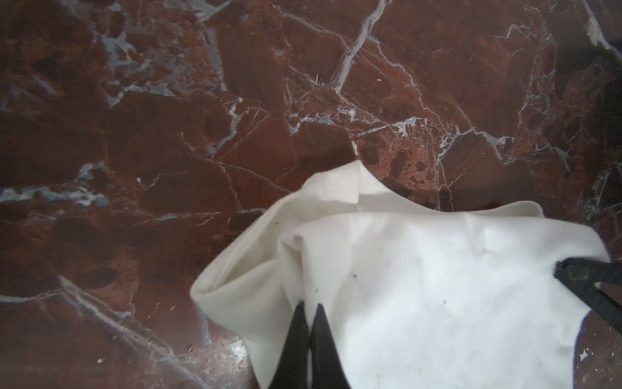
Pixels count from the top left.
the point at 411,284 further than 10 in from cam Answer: No.
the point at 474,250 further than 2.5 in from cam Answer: Yes.
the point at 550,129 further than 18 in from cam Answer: No.
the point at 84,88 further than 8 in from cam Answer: No.
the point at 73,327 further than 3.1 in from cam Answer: Yes.
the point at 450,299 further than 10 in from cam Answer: No.
